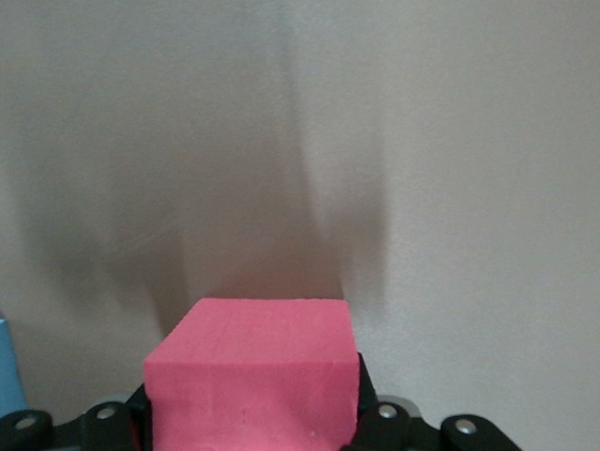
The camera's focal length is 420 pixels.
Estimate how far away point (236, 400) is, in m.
0.111
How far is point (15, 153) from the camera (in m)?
0.155
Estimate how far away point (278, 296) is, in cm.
16.9
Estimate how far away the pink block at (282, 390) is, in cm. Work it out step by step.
Physical span ≈ 5.8 cm
Edge pixels: (147, 390), (357, 390)
Span in pixels = 357 - 147 = 210 px
Distance from the camera = focal length · physical span / span in pixels = 420 · 5.8 / 210 = 11.6 cm
